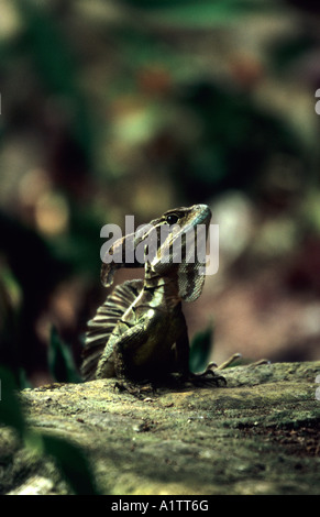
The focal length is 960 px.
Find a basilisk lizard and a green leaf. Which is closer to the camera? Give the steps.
Basilisk lizard: pixel (150, 308), depth ≈ 89.2 cm
Green leaf: pixel (72, 464), depth ≈ 57.4 cm
Compare the depths: 57.4 < 89.2
Answer: green leaf
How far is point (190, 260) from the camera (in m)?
0.88
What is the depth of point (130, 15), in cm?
59.3
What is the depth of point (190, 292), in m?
0.88
